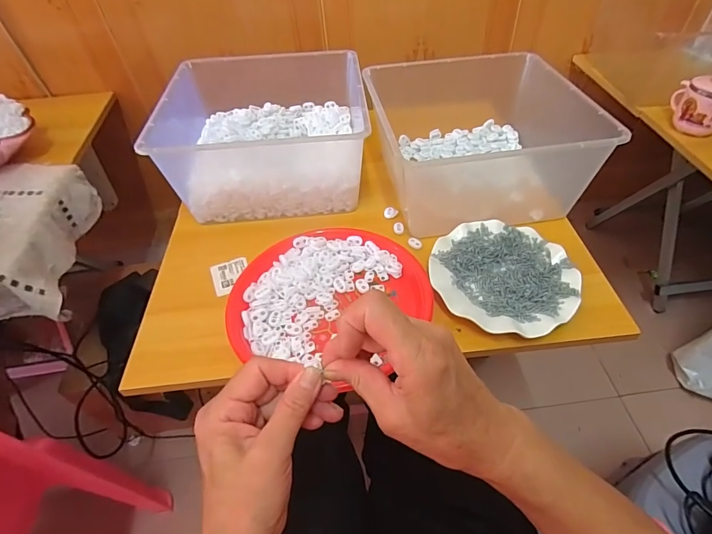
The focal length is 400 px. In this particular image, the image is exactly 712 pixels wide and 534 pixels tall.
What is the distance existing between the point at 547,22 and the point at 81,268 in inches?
49.93

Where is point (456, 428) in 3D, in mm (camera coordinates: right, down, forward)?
(57, 91, 225)

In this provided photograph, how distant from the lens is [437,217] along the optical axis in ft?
1.993

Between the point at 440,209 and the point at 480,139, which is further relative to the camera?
the point at 480,139

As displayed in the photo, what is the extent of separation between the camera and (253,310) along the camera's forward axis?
1.628ft

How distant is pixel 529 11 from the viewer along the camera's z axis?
34.17 inches

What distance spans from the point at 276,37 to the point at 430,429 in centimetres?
90.2

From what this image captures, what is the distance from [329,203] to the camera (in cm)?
61.4

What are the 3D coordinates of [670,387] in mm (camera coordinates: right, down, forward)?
(737, 283, 905)

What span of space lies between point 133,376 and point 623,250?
126.2cm

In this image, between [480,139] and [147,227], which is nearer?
[480,139]

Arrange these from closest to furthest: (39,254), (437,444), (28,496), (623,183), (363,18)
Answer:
(437,444), (28,496), (39,254), (363,18), (623,183)

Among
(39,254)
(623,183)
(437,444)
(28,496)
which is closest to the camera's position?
(437,444)

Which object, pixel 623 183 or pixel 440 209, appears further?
pixel 623 183

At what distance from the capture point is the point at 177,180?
57.1 centimetres

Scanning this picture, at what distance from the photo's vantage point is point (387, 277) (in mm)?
533

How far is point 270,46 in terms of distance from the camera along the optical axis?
35.04 inches

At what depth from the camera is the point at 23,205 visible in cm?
66.6

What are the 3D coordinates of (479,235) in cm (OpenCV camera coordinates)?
(17.2, -4.4, 55.4)

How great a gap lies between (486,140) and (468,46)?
33.9 centimetres

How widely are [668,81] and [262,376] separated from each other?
112.8 centimetres

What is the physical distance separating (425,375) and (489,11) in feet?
3.034

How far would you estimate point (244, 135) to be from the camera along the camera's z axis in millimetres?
703
